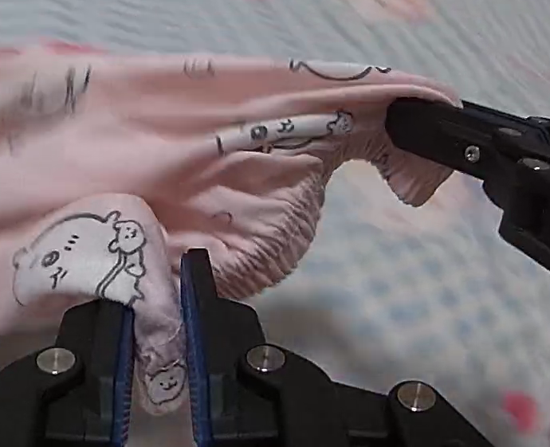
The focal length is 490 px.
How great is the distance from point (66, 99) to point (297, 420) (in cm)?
11.8

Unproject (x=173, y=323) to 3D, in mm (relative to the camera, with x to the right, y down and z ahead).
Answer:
(-23, 24, 110)

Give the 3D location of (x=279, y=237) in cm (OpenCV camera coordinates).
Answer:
(0.1, 0.4, 15.8)

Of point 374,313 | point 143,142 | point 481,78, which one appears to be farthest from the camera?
point 481,78

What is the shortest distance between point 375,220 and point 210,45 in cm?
22.5

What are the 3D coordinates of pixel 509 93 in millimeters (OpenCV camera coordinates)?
(285, -136, 517)

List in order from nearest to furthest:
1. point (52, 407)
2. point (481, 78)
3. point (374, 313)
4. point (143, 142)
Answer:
point (52, 407) < point (143, 142) < point (374, 313) < point (481, 78)

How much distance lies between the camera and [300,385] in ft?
0.27

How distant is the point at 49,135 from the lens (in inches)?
5.42

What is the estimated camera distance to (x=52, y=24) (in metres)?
0.37

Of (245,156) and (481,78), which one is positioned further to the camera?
(481,78)

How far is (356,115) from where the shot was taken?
0.16 m

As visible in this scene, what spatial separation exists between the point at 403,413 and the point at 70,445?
0.06m

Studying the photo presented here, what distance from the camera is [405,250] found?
359 mm

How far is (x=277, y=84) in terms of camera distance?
15.1 centimetres

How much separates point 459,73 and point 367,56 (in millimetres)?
121

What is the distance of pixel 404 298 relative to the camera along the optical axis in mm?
332

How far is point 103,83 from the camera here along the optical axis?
0.14 m

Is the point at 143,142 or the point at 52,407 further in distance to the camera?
the point at 143,142

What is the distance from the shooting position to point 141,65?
14.5 centimetres

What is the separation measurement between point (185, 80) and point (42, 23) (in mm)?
308

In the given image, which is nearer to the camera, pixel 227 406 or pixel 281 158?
pixel 227 406

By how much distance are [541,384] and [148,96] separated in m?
0.36
